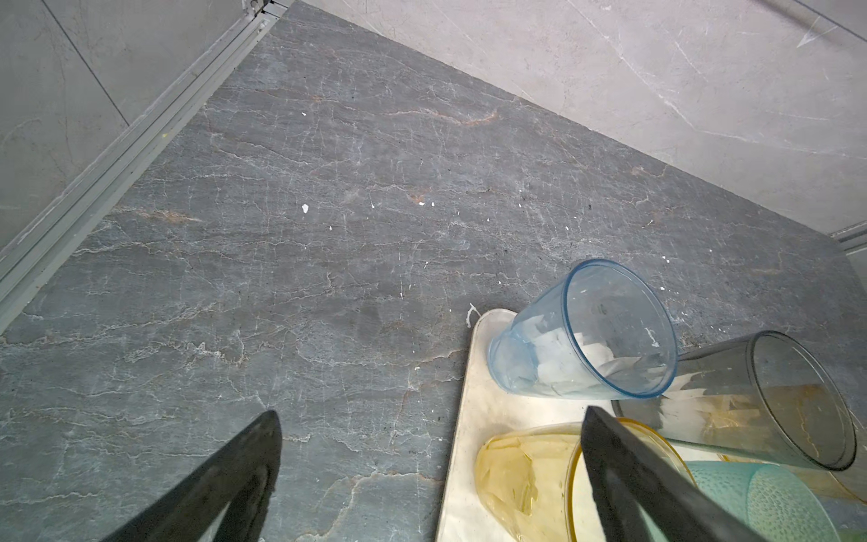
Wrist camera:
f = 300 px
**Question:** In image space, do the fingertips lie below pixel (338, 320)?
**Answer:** Yes.

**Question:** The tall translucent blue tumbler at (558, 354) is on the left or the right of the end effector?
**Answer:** I'm going with right.

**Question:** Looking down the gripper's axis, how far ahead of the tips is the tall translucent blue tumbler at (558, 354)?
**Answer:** 8.2 cm forward.

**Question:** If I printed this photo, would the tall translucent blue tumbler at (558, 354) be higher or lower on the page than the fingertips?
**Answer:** The tall translucent blue tumbler at (558, 354) is higher in the photo.

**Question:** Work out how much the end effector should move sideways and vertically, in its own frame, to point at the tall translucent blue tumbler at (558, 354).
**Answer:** Move 8.0 cm right and 4.9 cm down.

